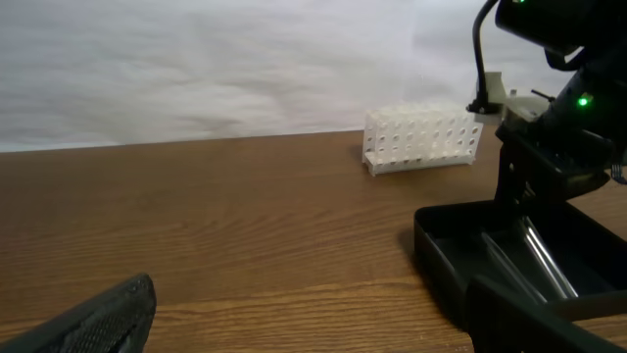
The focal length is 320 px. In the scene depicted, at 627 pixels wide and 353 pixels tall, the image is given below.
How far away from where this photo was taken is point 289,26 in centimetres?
54.5

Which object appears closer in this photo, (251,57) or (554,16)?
(554,16)

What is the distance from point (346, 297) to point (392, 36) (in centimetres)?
47.2

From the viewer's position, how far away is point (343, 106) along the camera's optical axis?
0.62m

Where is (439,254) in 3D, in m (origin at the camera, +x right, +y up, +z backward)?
(0.123, -0.072, -0.294)

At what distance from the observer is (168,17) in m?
0.52

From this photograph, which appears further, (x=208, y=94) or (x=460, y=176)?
(x=208, y=94)

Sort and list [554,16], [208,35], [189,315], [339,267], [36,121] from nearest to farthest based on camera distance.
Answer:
1. [554,16]
2. [189,315]
3. [339,267]
4. [208,35]
5. [36,121]

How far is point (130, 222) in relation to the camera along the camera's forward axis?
1.341 ft

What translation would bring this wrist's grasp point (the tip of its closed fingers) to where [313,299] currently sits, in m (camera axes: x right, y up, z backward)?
(0.007, -0.080, -0.204)

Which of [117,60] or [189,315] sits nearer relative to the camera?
[189,315]

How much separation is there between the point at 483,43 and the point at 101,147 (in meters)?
0.76

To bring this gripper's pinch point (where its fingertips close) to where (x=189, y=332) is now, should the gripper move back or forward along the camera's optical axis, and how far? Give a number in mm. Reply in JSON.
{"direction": "forward", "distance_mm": 176}

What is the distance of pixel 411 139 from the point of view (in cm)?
47.6

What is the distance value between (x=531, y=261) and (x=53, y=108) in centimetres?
76.3

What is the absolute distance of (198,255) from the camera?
35.5 cm

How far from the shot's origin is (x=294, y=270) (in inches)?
13.11

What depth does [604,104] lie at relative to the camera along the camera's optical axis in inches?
8.63

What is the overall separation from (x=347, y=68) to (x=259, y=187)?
0.29 m

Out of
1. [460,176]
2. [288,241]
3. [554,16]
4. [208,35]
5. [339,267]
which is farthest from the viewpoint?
[208,35]

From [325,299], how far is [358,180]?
223mm

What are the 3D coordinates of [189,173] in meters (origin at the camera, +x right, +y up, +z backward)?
(-0.190, 0.007, -0.515)

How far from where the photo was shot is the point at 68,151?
23.41 inches

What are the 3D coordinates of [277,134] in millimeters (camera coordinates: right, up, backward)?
(-58, 86, -642)

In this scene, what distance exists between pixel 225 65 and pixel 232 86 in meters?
0.04

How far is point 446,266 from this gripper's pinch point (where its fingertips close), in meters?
0.23

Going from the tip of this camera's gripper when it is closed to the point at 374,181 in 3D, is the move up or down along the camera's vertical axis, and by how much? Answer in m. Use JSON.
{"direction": "up", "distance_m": 0.029}
